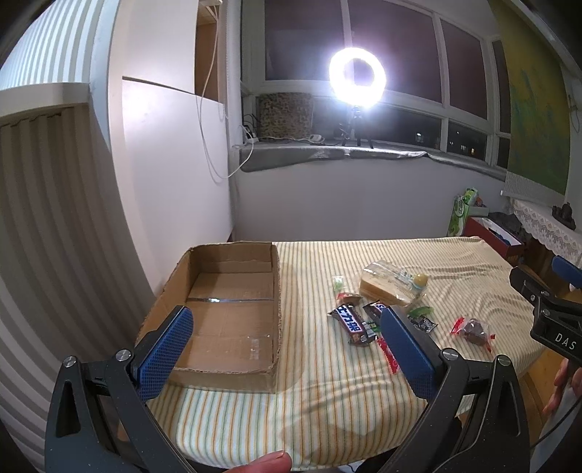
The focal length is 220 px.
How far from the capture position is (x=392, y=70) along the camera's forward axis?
1.196m

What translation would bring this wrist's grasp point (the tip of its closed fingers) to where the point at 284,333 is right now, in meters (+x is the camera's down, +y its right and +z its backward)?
(0.092, -0.003, -0.165)

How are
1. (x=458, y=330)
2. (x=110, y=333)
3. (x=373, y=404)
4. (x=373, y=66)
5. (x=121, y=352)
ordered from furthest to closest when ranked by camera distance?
(x=373, y=66) > (x=110, y=333) > (x=458, y=330) > (x=373, y=404) > (x=121, y=352)

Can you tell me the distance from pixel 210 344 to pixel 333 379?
16.7cm

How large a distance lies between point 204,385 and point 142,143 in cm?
35.0

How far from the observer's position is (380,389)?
0.674ft

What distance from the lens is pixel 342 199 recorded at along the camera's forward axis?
905 millimetres

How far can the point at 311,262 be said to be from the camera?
0.451 metres

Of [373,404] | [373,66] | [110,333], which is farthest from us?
[373,66]

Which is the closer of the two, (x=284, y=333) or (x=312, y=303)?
(x=284, y=333)

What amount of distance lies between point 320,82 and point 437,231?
1.212m

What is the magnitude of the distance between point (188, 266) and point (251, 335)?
7.13 inches

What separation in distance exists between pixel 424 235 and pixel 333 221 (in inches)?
19.96

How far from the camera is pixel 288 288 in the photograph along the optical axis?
1.273ft

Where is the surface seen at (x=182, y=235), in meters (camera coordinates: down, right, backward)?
(-0.015, -0.228, -0.455)

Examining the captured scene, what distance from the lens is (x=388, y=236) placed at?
0.992 meters

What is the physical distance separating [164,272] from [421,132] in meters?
1.921

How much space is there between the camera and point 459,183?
85.3 cm

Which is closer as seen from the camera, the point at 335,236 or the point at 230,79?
the point at 230,79

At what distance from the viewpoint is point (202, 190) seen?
0.567 meters

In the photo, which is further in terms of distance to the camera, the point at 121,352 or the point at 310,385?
the point at 310,385

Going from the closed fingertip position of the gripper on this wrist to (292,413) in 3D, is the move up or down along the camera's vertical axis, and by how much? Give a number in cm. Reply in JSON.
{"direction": "down", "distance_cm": 14.9}

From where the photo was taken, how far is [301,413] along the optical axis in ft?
0.622

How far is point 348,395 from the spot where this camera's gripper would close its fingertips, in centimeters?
17.2

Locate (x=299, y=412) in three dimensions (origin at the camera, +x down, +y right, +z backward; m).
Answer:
(0.183, 0.013, -0.191)

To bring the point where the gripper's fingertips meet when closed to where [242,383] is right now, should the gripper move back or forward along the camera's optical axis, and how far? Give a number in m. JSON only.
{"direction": "forward", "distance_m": 0.066}

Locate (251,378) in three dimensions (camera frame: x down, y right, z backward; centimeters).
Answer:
(13.2, -3.4, -18.8)
